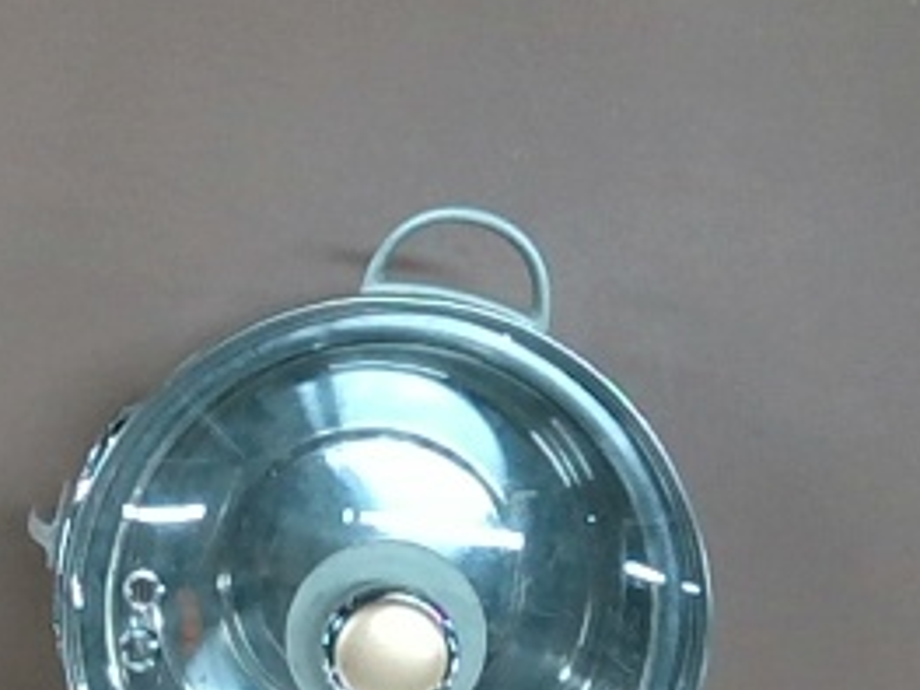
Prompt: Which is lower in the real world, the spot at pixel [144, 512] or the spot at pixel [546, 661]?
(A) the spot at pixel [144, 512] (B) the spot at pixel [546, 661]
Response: (B) the spot at pixel [546, 661]

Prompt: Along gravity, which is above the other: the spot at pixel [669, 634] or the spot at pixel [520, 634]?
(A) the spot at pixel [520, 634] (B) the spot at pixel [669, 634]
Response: (B) the spot at pixel [669, 634]

